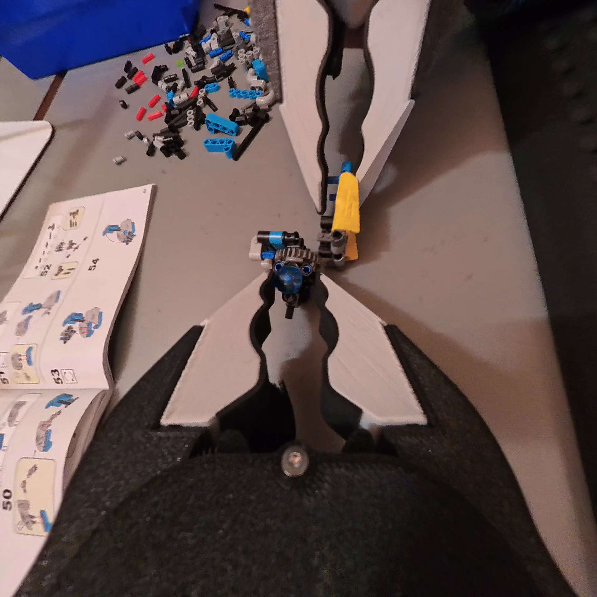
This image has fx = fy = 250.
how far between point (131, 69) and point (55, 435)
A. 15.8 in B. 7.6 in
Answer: A
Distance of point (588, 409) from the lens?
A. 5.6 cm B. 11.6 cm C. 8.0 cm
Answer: B
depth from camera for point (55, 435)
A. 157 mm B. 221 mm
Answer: A
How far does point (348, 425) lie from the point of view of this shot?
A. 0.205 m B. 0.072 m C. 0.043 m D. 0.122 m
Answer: B
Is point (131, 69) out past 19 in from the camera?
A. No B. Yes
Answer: A
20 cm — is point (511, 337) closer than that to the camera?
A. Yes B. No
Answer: A
